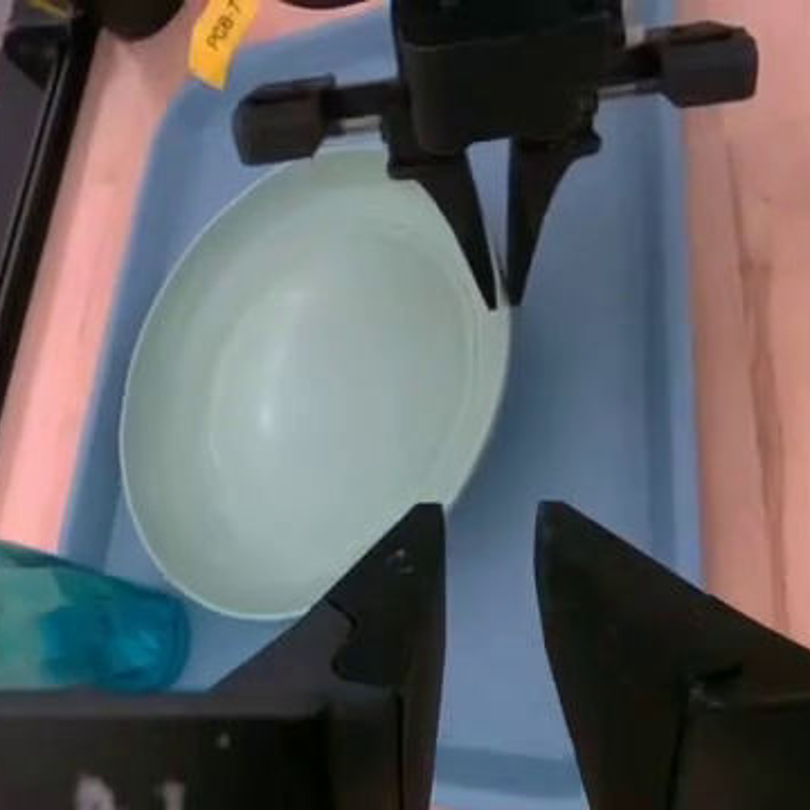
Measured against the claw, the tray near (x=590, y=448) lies right.
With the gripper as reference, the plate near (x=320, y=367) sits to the left.
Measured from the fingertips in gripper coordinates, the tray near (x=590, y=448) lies 2.6 inches to the right, 3.0 inches down and 8.5 inches forward.
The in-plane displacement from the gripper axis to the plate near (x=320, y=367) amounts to 2.7 inches to the left and 2.4 inches down.
